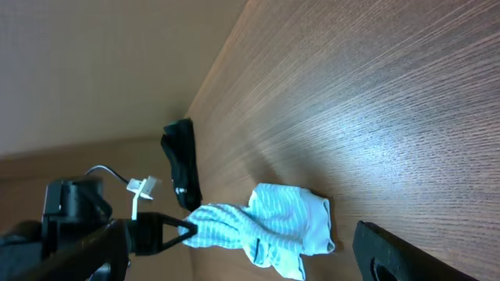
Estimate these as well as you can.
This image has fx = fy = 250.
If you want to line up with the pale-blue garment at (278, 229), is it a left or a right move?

right

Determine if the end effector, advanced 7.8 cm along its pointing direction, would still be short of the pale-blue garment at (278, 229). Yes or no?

yes

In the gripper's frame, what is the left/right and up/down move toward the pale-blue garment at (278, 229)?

3.7 cm to the right, 16.2 cm down

